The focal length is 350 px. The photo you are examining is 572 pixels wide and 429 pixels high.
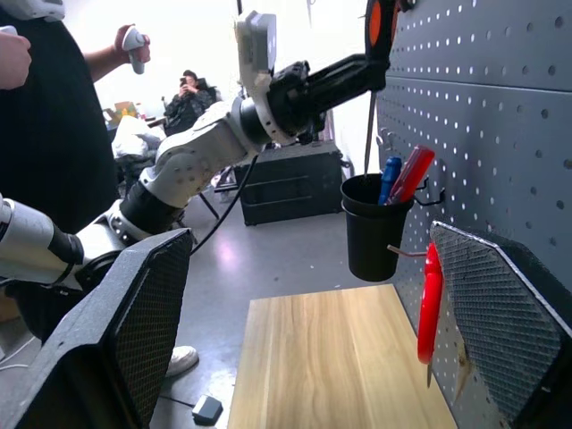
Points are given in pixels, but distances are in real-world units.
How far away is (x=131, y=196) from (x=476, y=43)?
35.0cm

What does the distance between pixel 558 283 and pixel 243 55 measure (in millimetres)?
283

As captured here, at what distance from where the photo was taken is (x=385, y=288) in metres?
0.688

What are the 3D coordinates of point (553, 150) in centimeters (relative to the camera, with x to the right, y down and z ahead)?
(17.0, -3.9, 21.8)

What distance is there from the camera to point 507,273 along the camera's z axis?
0.071 metres

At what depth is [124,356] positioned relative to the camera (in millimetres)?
62

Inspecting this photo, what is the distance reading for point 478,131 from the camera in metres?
0.301

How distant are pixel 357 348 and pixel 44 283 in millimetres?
433

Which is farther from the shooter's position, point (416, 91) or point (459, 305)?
point (416, 91)

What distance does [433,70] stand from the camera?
0.370 meters

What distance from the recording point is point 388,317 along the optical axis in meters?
0.610

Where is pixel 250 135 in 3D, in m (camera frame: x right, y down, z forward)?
(-0.030, -0.076, 0.349)

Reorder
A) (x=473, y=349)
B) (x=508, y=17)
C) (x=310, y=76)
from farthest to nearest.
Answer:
(x=310, y=76)
(x=508, y=17)
(x=473, y=349)

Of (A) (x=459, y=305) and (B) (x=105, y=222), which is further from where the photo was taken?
(B) (x=105, y=222)

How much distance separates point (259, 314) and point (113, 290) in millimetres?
631

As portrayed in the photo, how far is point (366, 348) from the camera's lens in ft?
1.797

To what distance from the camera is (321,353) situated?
552 mm

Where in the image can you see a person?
[45,134]
